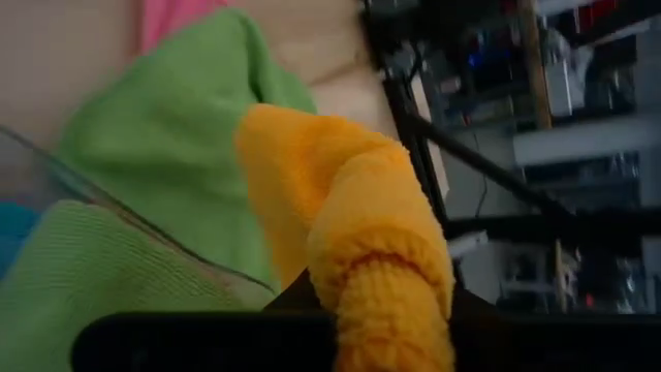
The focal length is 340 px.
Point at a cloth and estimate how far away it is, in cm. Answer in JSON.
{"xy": [148, 144], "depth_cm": 22.1}
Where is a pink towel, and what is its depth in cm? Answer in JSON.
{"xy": [168, 14], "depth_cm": 23.8}
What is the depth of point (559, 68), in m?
1.869
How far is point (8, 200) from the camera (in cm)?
17.7
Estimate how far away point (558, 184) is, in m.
4.888
